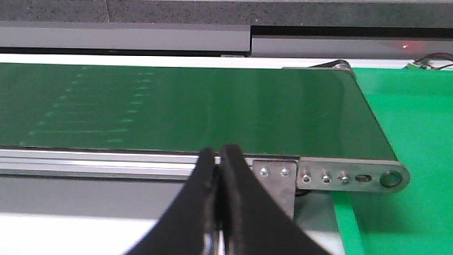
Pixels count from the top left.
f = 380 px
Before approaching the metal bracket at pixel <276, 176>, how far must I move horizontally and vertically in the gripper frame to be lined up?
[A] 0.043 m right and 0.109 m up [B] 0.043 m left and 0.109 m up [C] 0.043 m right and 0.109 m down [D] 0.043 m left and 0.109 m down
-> C
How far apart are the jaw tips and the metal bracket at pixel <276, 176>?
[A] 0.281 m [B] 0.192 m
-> B
